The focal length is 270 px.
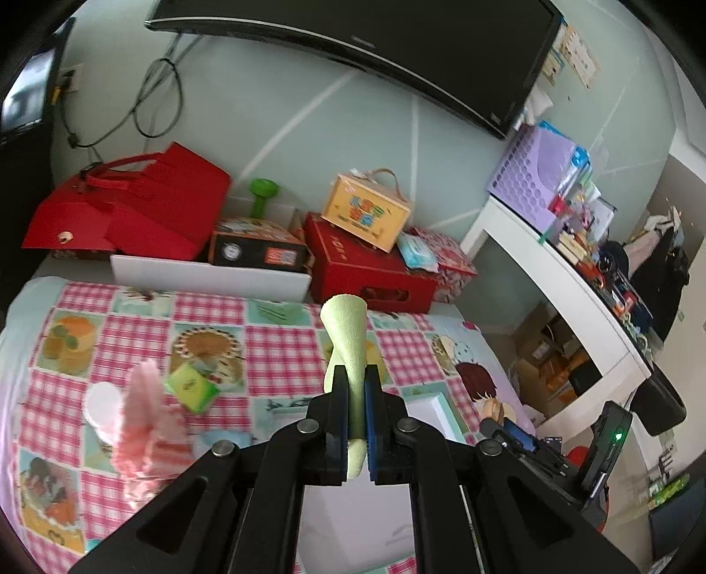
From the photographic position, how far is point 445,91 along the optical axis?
0.420m

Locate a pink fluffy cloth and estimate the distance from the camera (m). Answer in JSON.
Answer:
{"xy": [150, 428], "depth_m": 0.190}

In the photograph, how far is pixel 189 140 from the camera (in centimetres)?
48.3

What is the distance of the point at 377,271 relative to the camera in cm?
61.3

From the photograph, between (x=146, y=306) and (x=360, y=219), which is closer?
(x=146, y=306)

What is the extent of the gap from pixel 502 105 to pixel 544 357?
1.549m

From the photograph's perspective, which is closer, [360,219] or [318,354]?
[318,354]

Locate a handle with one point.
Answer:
(396, 179)

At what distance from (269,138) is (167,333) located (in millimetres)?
506

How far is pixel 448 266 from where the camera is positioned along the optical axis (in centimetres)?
74.1

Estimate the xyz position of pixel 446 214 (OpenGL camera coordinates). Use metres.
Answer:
(0.324, 0.305, -0.855)

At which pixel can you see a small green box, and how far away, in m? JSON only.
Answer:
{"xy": [191, 388], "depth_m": 0.281}

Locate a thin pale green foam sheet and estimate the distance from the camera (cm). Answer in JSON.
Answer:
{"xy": [347, 326], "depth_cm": 13.4}

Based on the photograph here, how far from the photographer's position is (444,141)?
2.161 ft

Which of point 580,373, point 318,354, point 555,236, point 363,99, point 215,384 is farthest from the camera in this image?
point 580,373

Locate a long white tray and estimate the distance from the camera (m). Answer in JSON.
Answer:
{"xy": [207, 278], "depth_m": 0.434}

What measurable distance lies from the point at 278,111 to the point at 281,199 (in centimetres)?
24.4

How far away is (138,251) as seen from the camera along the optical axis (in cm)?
36.4

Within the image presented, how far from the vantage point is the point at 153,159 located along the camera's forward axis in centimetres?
40.2

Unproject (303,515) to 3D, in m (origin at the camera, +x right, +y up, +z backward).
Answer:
(-0.056, -0.244, -0.238)

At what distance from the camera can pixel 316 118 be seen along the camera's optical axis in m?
0.550

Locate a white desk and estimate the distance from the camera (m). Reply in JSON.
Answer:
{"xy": [564, 282], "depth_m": 0.534}

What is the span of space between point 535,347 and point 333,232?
1.506 m
